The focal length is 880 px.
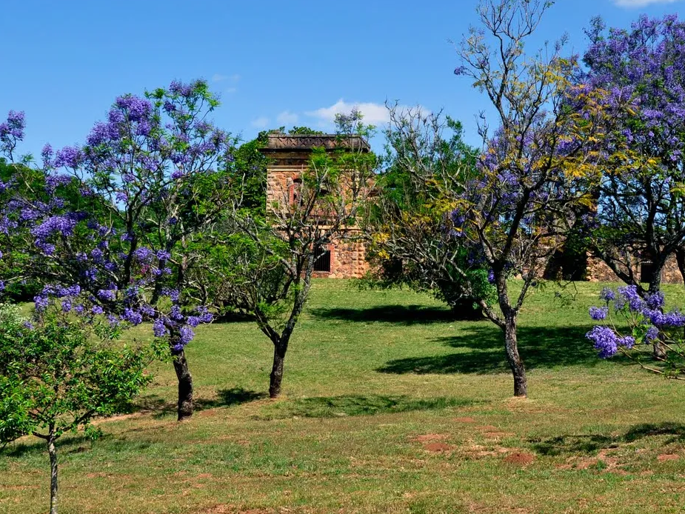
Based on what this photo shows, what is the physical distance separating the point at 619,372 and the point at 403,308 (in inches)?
870

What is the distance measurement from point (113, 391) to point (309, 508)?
4.52m

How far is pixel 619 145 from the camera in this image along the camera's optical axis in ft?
102

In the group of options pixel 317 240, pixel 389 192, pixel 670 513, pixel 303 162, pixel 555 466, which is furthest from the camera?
pixel 303 162

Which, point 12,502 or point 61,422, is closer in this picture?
point 61,422

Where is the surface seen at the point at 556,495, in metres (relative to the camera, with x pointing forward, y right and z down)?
(16.97, 4.17, 4.64)

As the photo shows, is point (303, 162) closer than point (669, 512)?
No

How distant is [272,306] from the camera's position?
107 ft

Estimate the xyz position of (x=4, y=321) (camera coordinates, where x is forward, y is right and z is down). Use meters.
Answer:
(18.99, -7.11, 1.35)

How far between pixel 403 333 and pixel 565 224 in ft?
50.3

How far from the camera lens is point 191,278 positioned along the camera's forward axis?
103ft

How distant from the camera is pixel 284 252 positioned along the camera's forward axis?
33.3 m

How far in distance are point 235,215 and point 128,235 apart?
419 centimetres

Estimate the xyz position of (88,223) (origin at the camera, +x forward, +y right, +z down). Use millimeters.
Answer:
(30408, -8598, -1147)

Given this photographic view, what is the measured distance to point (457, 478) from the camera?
1923 centimetres

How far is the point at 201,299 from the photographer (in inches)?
1232

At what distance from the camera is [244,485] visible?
20444 mm

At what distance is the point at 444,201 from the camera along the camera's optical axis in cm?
2820

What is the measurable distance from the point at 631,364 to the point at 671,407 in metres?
11.0

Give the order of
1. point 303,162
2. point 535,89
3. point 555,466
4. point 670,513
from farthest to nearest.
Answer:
point 303,162, point 535,89, point 555,466, point 670,513

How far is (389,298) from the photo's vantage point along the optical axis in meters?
58.0

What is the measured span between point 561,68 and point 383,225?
8.92m

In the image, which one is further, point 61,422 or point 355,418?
point 355,418
